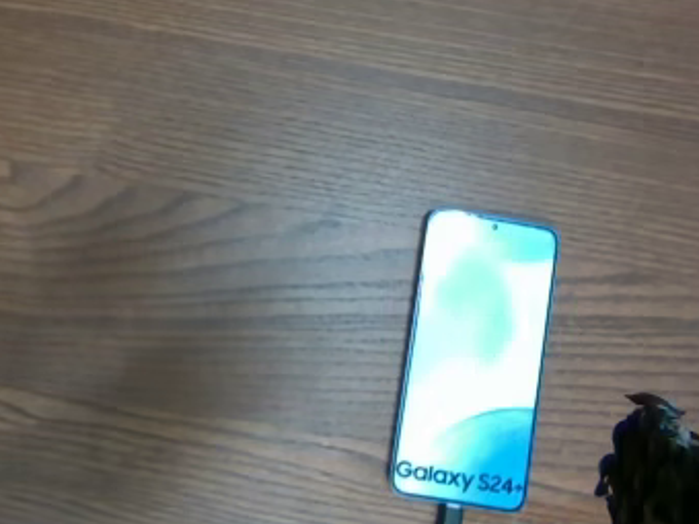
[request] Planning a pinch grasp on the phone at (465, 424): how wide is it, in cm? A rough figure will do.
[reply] 8 centimeters
